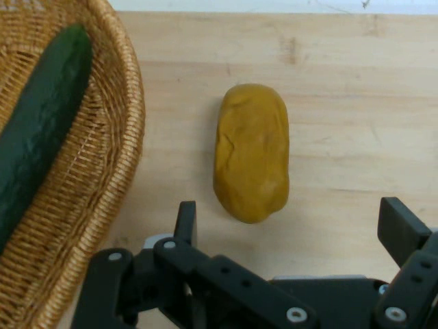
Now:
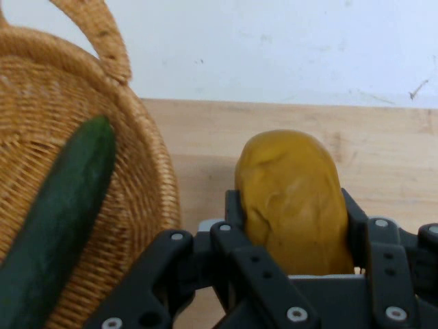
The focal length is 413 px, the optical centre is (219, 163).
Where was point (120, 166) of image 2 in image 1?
[96, 70]
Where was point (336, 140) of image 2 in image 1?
[291, 45]
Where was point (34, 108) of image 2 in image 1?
[19, 21]
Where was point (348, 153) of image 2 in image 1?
[301, 56]
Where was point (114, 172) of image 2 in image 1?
[91, 76]
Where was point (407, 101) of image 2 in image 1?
[359, 10]
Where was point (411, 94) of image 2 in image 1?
[364, 3]
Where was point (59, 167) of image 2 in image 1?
[40, 65]
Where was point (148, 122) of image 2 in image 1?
[113, 16]
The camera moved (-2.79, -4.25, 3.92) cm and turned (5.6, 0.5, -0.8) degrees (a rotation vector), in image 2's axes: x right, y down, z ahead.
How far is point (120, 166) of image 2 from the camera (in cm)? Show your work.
Match in image 1: (96, 70)
Lens distortion: small
With the camera's turn undone = (96, 70) rotated by (-5.6, -0.5, 0.8) degrees = (95, 110)
Disparity in y = 110 − 166 = -56 px
Pixels from centre = 110 − 163 = -53 px
Depth = (focal length × move down − pixels from centre × move ahead) ÷ disparity = (413 × (-4.25) − (-53) × 3.92) ÷ (-56) = (-1755.25 − (-207.76)) ÷ (-56) = -1547.49 ÷ (-56) = 27.6 cm
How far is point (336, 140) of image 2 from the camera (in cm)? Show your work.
Match in image 1: (291, 45)
Lens distortion: small
With the camera's turn undone = (291, 45) rotated by (-5.6, -0.5, 0.8) degrees = (287, 89)
Disparity in y = 89 − 140 = -51 px
Pixels from centre = 89 − 163 = -74 px
Depth = (focal length × move down − pixels from centre × move ahead) ÷ disparity = (413 × (-4.25) − (-74) × 3.92) ÷ (-51) = (-1755.25 − (-290.08)) ÷ (-51) = -1465.17 ÷ (-51) = 28.7 cm
